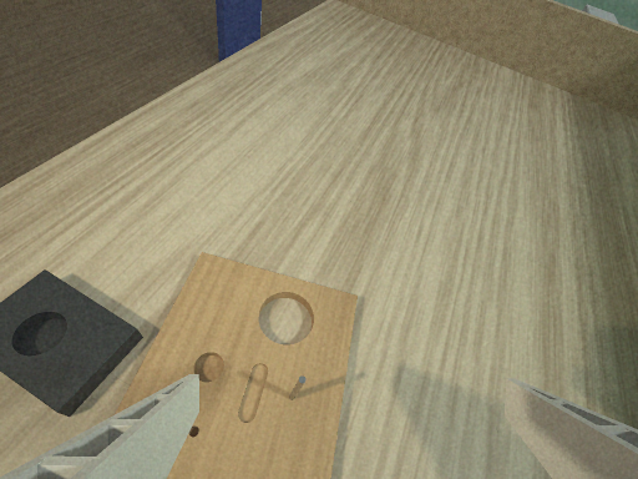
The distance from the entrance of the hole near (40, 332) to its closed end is 1.2 centimeters.
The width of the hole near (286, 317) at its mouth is 4.5 centimeters.
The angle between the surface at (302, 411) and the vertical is 90 deg.
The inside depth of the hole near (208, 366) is 0.8 centimeters.
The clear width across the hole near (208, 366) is 2.0 centimeters.
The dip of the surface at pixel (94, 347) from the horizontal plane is 0 deg.
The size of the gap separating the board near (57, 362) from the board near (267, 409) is 1.2 centimeters.
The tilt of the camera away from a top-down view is 38 deg.
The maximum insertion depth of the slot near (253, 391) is 0.4 centimeters.
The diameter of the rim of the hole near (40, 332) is 3.0 centimeters.
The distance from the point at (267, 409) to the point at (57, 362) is 13.8 centimeters.
